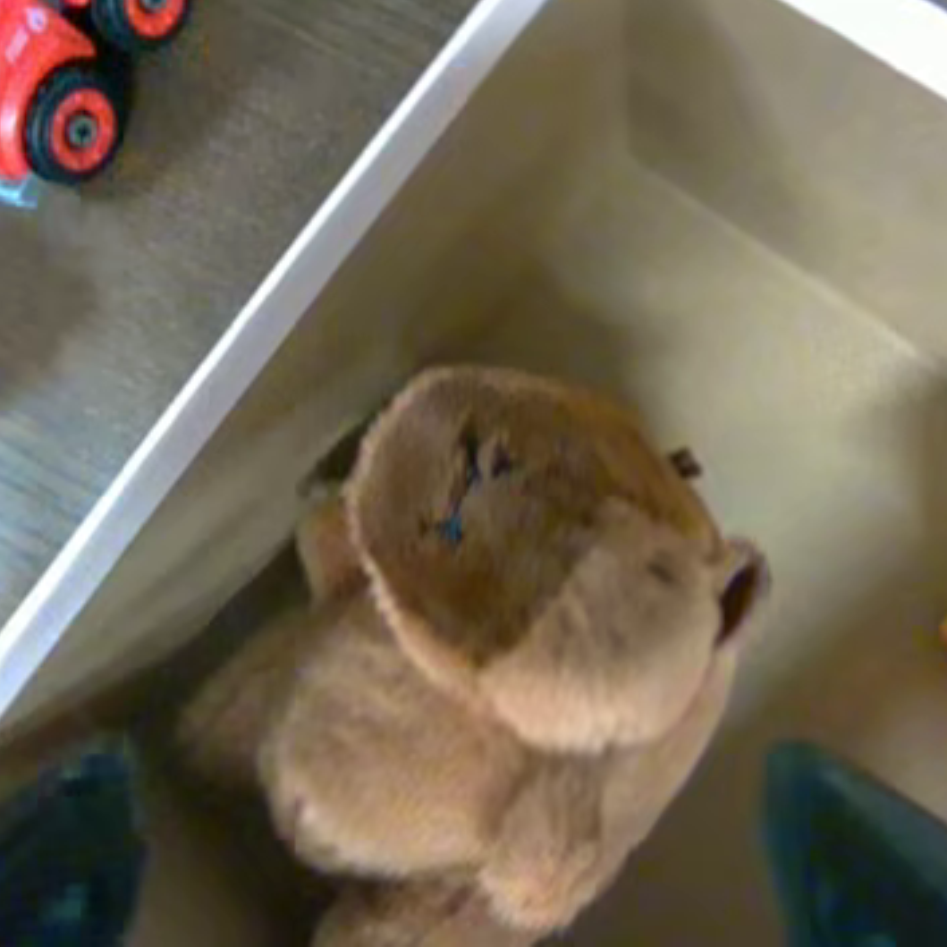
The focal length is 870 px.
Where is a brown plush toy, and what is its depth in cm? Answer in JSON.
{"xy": [462, 720], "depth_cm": 14.4}
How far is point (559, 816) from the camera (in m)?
0.136
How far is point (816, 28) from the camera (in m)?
0.124
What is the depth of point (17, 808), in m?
0.073
